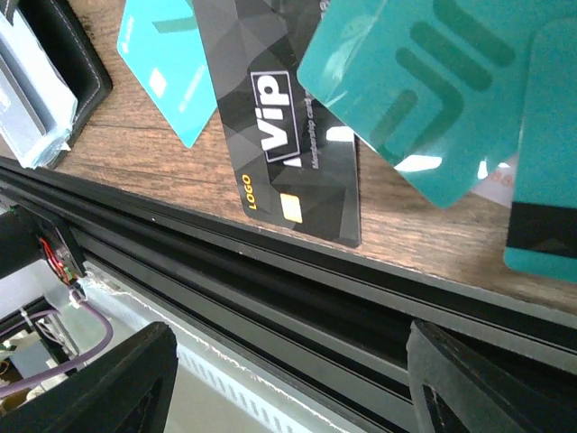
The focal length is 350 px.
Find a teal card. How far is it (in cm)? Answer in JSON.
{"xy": [424, 76], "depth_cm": 7.8}
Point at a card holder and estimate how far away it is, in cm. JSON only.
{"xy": [52, 22], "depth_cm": 15.9}
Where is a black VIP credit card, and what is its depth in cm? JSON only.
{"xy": [293, 152], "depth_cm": 11.5}
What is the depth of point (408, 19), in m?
0.07
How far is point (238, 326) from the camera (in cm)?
20.2
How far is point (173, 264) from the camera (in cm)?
22.1
